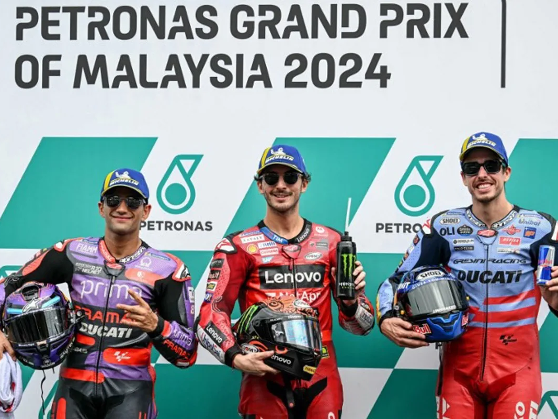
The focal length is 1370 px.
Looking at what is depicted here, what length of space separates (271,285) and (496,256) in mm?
1110

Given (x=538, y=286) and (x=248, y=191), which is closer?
(x=538, y=286)

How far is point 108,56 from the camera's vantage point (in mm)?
8532

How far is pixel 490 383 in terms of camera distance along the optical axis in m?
6.42

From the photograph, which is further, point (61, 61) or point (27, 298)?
point (61, 61)

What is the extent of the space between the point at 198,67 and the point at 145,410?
2.62 meters

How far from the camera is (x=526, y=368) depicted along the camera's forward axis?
6460 mm

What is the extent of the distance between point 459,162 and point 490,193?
5.04 ft

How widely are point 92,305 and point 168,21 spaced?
2.52 meters

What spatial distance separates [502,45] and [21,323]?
3475 mm

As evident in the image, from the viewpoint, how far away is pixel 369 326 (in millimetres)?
6673

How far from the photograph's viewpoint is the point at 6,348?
664 centimetres

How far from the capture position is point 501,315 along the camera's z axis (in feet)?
21.4

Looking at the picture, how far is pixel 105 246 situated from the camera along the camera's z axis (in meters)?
6.87

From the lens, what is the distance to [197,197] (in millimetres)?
8395

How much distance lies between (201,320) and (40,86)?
106 inches

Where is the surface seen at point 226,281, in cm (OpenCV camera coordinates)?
(-26, 35, 670)

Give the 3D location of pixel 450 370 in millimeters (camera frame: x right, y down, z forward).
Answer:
(833, 778, 6634)

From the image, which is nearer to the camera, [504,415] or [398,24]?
[504,415]

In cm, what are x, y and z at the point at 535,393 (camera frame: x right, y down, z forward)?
(121, 86, 641)

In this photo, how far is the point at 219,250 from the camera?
684 cm
